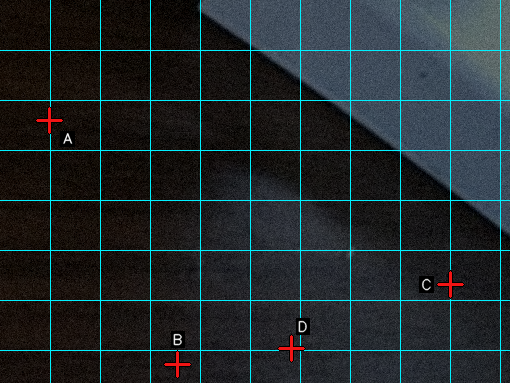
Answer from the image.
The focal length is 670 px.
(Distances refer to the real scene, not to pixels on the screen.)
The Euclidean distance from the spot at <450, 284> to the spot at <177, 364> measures forty-four millimetres.
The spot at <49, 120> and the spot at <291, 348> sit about forty-four millimetres from each other.
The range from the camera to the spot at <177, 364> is eighty-one millimetres.
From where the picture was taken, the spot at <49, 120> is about eighty-six millimetres away.
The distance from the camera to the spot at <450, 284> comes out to ninety-eight millimetres.
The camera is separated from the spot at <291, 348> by eighty-six millimetres.
